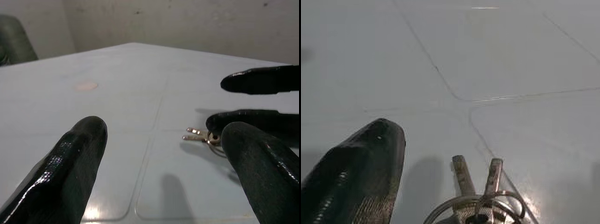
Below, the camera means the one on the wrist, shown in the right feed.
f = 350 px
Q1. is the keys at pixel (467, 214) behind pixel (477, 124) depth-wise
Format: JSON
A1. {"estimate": false}

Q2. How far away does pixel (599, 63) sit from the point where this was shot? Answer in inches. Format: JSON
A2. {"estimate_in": 8.7}

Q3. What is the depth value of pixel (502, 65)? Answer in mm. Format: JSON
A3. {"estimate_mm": 209}

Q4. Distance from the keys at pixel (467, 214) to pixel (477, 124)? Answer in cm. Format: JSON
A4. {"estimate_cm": 5.3}

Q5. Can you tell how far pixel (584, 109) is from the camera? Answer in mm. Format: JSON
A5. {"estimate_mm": 183}

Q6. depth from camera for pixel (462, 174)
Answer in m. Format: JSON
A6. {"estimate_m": 0.143}

